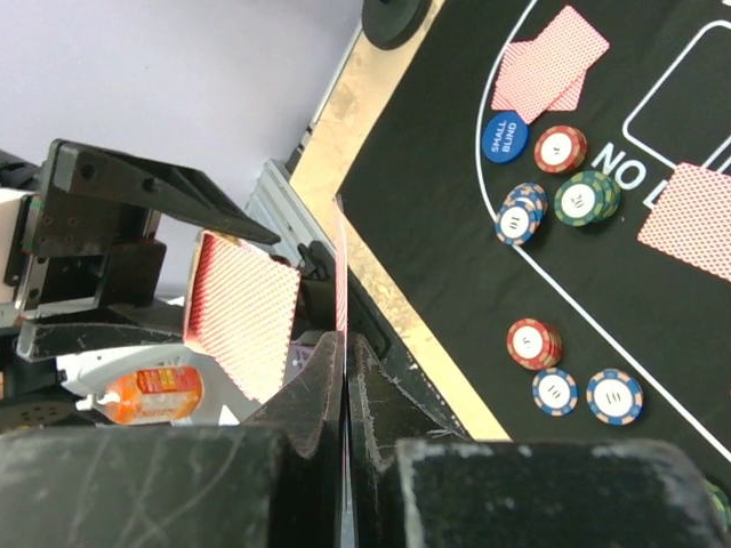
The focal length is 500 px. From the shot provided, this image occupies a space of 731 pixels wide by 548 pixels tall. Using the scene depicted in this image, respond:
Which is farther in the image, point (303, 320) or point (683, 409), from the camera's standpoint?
point (303, 320)

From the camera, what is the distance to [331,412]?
0.09 m

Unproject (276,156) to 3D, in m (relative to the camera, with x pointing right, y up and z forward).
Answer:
(-0.144, 0.189, 0.800)

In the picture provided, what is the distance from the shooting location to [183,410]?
0.88 m

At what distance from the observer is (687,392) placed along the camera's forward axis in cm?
35.6

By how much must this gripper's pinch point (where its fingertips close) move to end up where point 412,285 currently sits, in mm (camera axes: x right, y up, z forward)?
(59, 15, 408)

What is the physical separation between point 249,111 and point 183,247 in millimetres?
260

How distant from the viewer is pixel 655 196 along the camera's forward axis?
380 mm

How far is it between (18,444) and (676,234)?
1.382 ft

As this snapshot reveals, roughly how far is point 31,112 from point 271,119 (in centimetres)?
31.2

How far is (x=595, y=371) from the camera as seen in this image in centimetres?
40.3

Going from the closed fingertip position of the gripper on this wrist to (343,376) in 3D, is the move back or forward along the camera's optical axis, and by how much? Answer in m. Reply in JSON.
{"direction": "back", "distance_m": 0.042}

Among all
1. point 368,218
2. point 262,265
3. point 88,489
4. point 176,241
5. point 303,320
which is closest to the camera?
point 88,489

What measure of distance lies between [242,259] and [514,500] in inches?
8.95

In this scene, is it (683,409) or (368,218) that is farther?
(368,218)

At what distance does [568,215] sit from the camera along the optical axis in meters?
0.41

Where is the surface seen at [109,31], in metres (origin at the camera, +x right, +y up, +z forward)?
(-0.300, 0.284, 0.569)

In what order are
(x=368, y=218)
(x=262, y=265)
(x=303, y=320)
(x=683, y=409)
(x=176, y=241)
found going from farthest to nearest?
1. (x=176, y=241)
2. (x=368, y=218)
3. (x=303, y=320)
4. (x=683, y=409)
5. (x=262, y=265)

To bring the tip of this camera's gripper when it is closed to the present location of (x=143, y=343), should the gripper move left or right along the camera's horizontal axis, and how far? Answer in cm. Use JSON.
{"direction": "left", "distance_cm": 12.5}

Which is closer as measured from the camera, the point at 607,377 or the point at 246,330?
the point at 246,330

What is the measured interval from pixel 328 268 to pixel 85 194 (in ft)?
1.41

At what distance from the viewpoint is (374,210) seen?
0.61 metres

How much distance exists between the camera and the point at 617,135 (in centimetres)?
40.4

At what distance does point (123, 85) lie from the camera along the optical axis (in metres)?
0.62

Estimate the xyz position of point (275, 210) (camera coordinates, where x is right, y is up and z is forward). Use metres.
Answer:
(-0.140, 0.098, 0.767)

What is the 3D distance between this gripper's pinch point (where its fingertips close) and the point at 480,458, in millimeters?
117

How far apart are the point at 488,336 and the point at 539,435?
99mm
